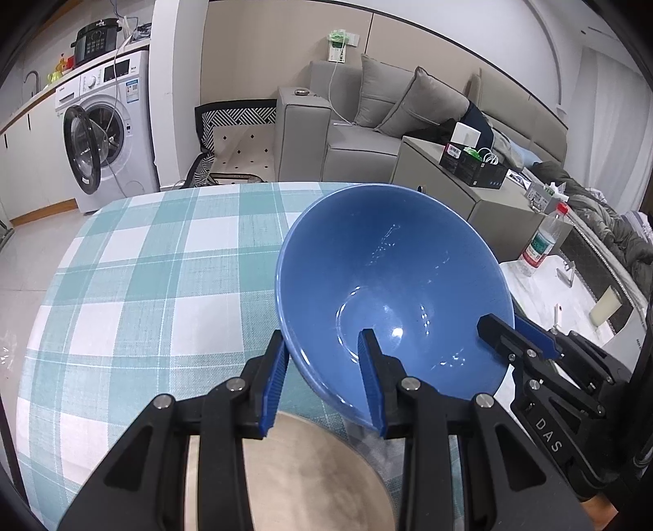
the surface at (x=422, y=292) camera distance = 0.204 m
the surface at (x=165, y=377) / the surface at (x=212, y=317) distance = 0.082 m
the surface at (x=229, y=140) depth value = 1.452 m
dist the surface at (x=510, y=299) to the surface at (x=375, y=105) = 1.413 m
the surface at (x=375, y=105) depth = 1.175 m
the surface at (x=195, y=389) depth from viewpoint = 0.184 m
